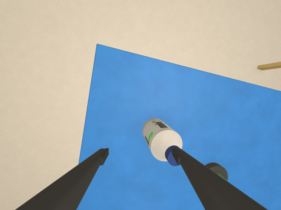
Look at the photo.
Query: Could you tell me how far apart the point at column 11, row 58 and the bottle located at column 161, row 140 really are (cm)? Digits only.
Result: 133.1
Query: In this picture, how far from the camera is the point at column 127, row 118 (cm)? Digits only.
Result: 30.8
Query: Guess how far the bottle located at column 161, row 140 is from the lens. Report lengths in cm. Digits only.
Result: 21.6
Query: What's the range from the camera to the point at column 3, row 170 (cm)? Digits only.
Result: 101.5
